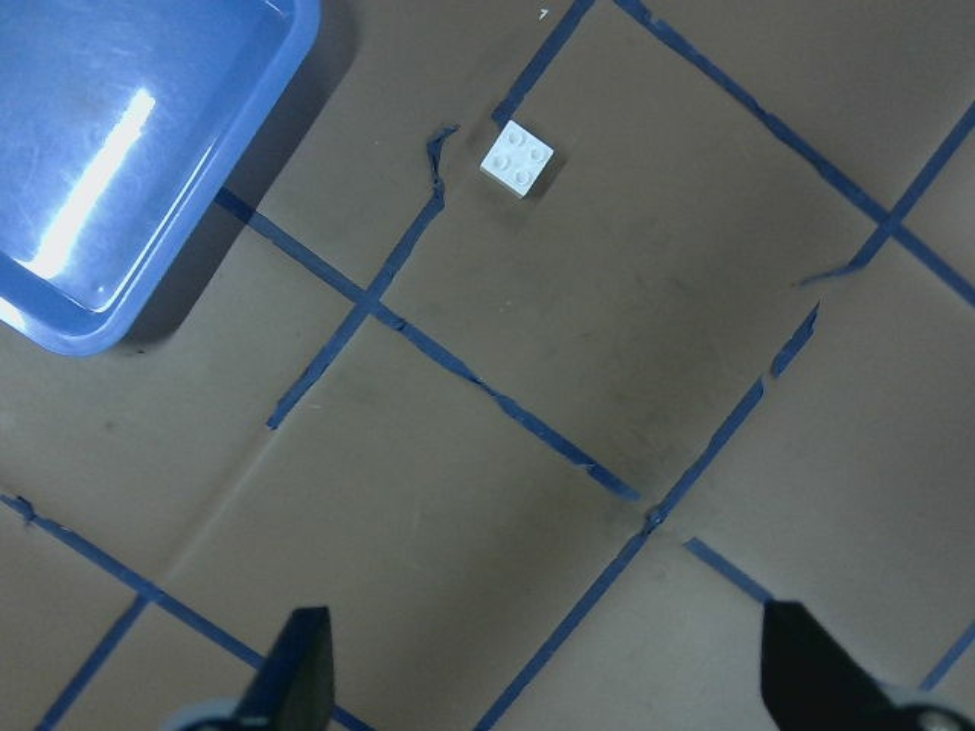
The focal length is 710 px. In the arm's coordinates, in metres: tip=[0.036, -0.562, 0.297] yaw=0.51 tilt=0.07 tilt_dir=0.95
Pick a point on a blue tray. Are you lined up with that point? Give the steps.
Blue tray: at (137, 99)
Going straight down, the gripper lands at: (483, 418)
Offset right in the picture ≈ -0.201 m
Offset up in the picture ≈ 0.197 m
Picture right, in the arm's axes = (cos(yaw), sin(yaw)) = (cos(0.51), sin(0.51)) = (0.873, 0.488)
Picture up, in the arm's axes = (-sin(yaw), cos(yaw)) = (-0.488, 0.873)
Move = offset right × picture right + offset up × picture up = -0.201 × (0.873, 0.488) + 0.197 × (-0.488, 0.873) = (-0.272, 0.074) m
Goal = tip + move = (0.036, -0.562) + (-0.272, 0.074) = (-0.236, -0.488) m
Length of the move = √((-0.272)² + 0.074²) = 0.282 m
Lined up (within 0.02 m)? 0.282 ≥ 0.02, so no
